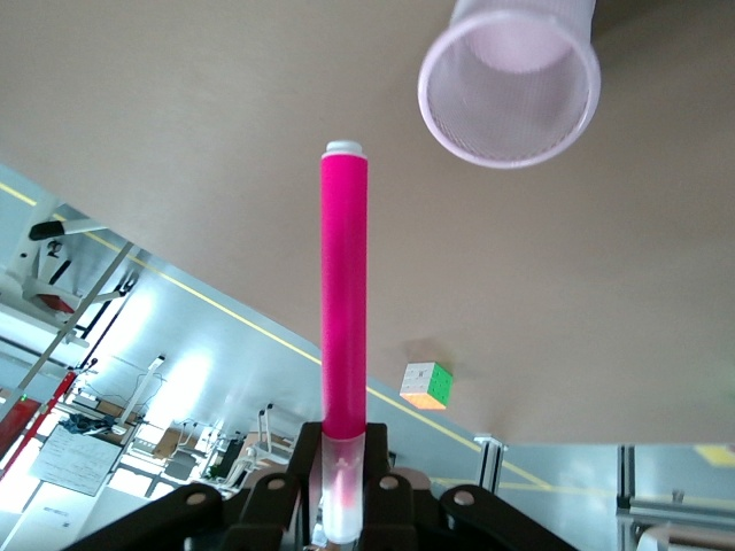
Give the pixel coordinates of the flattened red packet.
I'd need a view that shows the flattened red packet, and this one doesn't.
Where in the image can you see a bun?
The camera can't see the bun from here.
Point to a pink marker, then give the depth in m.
<343, 300>, 0.14m
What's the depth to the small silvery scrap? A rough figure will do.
I can't tell, because I don't see any small silvery scrap.
